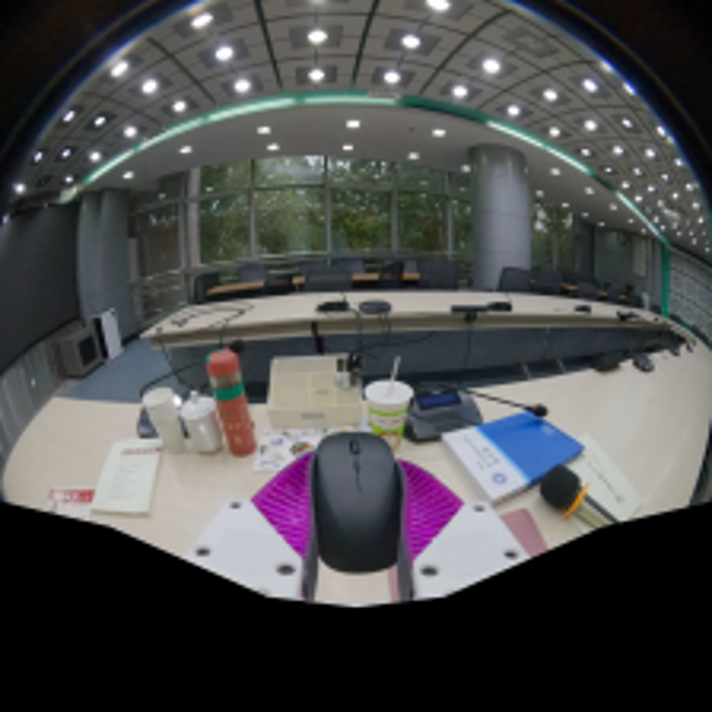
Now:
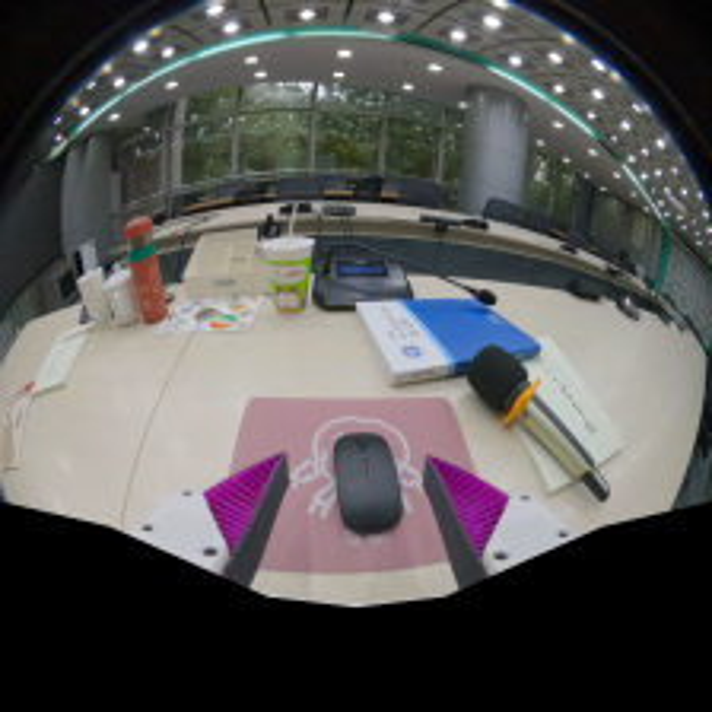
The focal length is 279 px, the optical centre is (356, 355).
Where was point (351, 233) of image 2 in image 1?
[389, 329]
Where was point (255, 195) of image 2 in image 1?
[283, 281]
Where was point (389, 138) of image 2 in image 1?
[398, 211]
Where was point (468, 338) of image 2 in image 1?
[534, 455]
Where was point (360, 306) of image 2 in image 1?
[446, 437]
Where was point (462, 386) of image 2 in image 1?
[533, 494]
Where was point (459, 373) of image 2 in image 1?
[531, 486]
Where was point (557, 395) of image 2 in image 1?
[596, 483]
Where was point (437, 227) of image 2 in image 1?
[467, 316]
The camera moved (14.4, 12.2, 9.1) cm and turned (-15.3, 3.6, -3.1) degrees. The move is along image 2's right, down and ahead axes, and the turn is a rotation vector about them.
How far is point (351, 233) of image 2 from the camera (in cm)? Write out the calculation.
Same point in image 1: (389, 329)
Lens distortion: too large to triangulate
Estimated depth ≈ 155.1 cm
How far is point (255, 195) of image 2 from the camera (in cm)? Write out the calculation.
Same point in image 1: (283, 281)
Lens distortion: too large to triangulate
Estimated depth ≈ 229.8 cm
